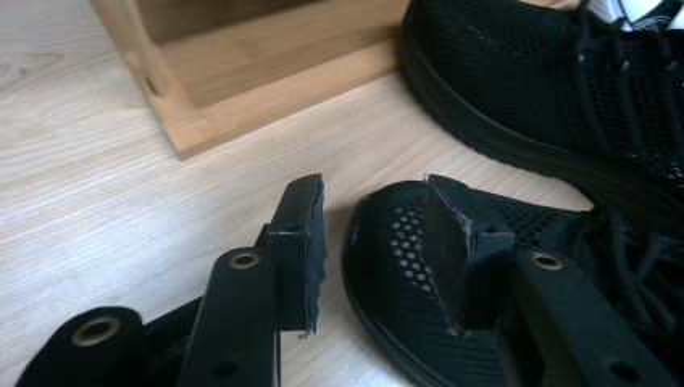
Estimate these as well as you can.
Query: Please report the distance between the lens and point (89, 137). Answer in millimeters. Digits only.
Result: 187
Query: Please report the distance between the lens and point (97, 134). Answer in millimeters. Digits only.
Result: 188
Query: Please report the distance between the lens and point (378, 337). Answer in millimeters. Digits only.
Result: 142
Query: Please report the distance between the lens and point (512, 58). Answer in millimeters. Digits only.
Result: 196
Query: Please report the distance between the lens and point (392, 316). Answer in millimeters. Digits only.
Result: 135
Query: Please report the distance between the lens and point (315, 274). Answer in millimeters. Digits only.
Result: 86
